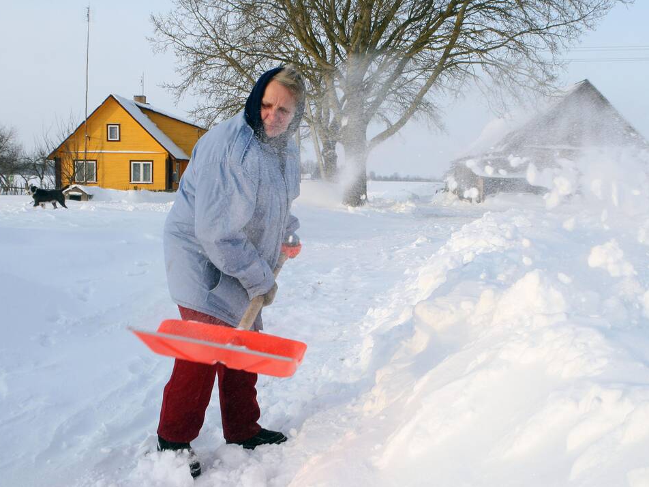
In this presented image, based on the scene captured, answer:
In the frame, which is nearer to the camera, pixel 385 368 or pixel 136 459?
pixel 136 459

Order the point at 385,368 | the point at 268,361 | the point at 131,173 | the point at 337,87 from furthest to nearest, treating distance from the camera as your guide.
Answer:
1. the point at 131,173
2. the point at 337,87
3. the point at 385,368
4. the point at 268,361

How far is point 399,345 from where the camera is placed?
11.2 ft

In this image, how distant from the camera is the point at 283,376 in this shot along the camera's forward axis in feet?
6.52

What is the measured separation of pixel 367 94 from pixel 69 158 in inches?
718

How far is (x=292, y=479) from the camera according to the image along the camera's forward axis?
7.07 ft

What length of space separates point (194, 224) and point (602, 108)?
95.5 ft

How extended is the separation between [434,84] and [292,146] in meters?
17.6

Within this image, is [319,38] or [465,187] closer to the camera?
[319,38]

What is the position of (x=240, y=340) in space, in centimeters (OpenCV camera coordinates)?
(-33, 38, 209)

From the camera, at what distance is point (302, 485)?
6.51 ft

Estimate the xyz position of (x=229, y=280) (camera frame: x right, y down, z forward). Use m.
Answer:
(-0.41, 0.16, 2.31)

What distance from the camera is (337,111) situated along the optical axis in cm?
1850

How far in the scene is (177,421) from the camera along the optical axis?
7.55 ft

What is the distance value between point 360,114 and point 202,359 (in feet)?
57.8

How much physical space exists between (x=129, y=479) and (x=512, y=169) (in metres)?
20.4

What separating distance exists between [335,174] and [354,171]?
0.91m

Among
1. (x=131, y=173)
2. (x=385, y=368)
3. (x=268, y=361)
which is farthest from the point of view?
(x=131, y=173)

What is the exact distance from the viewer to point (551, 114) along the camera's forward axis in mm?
20344

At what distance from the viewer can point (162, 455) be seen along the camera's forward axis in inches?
89.7

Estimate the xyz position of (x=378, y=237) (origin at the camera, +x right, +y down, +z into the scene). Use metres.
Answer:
(1.04, -0.11, 10.29)

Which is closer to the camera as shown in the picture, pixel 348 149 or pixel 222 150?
pixel 222 150

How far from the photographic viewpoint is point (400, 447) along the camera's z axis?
1.92 metres
